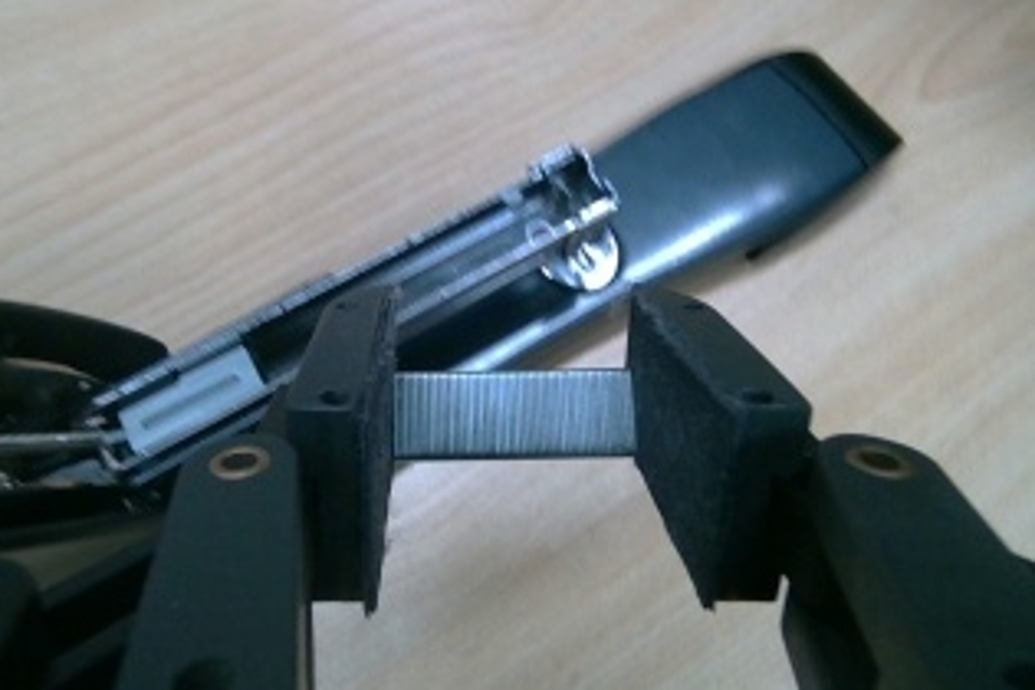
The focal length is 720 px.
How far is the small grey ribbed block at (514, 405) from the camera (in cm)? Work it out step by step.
True span ≈ 1.1 cm
Edge pixels: (514, 372), (514, 458)
Span in the image = 458 - 372 = 86 px
Distance = focal length × true span / span in the image = 720 × 1.1 / 86 = 9.2 cm
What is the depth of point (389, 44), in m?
0.234
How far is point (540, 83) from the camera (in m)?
0.227
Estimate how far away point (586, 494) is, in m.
0.177
